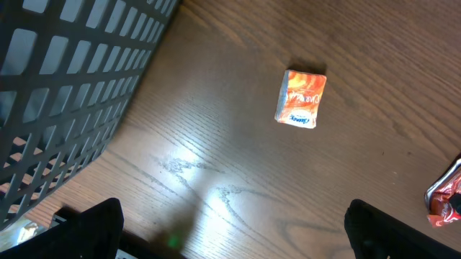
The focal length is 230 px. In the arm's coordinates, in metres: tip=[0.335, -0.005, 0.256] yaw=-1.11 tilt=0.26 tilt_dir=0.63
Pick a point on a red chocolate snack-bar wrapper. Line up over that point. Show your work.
Red chocolate snack-bar wrapper: pixel (303, 85)
Spot straight below the gripper: (239, 116)
Error right in the picture ≈ 0.087 m
Error up in the picture ≈ 0.049 m
Picture right, in the arm's axes = (cos(yaw), sin(yaw)) = (cos(-1.11), sin(-1.11)) = (0.445, -0.896)
Picture up, in the arm's axes = (-sin(yaw), cos(yaw)) = (0.896, 0.445)
Move = error right × picture right + error up × picture up = 0.087 × (0.445, -0.896) + 0.049 × (0.896, 0.445) = (0.083, -0.056) m
Target = tip + move = (0.335, -0.005) + (0.083, -0.056) = (0.418, -0.061) m
Distance to move = √(0.083² + (-0.056)²) = 0.100 m
Lined up already (within 0.02 m)? 0.100 ≥ 0.02, so no
